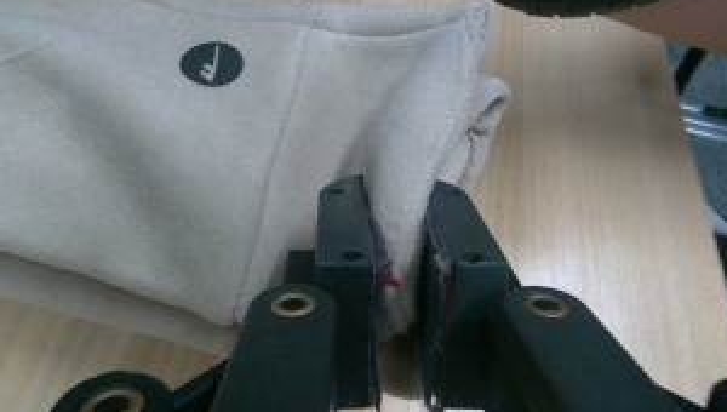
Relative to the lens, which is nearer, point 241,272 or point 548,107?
point 241,272

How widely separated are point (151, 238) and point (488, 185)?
15.1 cm

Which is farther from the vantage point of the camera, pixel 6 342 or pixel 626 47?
pixel 626 47

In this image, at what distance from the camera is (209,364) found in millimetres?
173

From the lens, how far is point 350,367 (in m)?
0.080

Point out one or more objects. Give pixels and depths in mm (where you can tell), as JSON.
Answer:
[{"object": "folded fabric", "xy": [69, 158], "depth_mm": 125}, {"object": "round black logo", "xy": [212, 64]}]

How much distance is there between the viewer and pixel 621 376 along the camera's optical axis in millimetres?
59

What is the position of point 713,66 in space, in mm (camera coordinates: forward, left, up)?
(1308, -848, 339)

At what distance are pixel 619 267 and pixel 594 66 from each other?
124mm

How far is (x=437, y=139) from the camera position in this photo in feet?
0.335

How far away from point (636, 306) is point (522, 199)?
0.059 metres

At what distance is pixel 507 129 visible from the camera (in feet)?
0.824

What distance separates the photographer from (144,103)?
126 millimetres

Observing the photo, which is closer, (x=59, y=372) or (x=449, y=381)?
(x=449, y=381)

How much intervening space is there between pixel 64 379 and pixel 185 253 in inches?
3.41

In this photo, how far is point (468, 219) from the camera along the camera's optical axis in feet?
0.300

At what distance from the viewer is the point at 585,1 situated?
7.14 inches

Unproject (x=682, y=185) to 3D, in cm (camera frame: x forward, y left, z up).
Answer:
(24.1, -14.3, 0.9)
